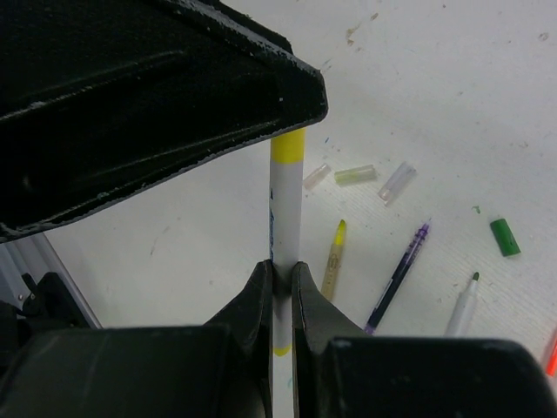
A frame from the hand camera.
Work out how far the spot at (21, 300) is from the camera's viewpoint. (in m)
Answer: Approx. 0.493 metres
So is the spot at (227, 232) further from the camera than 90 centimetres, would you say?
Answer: Nope
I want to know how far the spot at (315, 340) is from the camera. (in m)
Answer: Approx. 0.071 metres
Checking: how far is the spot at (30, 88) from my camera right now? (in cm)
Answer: Approx. 6.9 centimetres
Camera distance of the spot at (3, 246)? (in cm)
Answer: Approx. 53.1 centimetres
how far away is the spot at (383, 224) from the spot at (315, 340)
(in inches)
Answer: Approx. 10.6 inches
